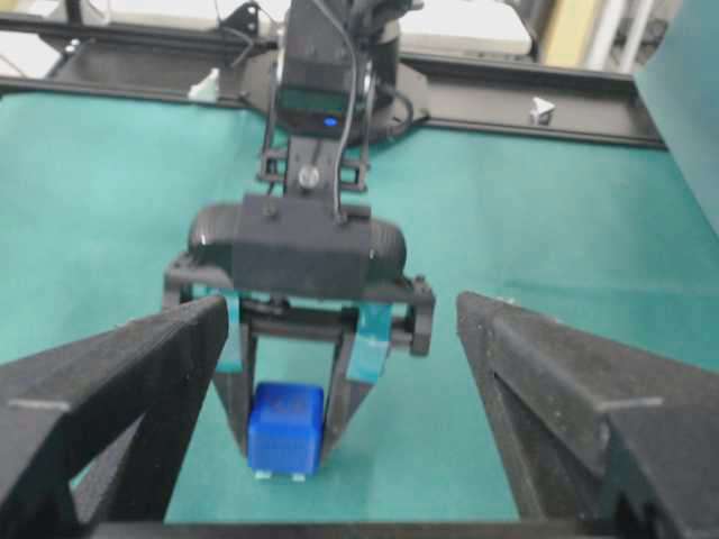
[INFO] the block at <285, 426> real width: 4 centimetres
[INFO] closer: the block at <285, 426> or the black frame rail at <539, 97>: the block
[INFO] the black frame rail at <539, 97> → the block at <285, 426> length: 60 centimetres
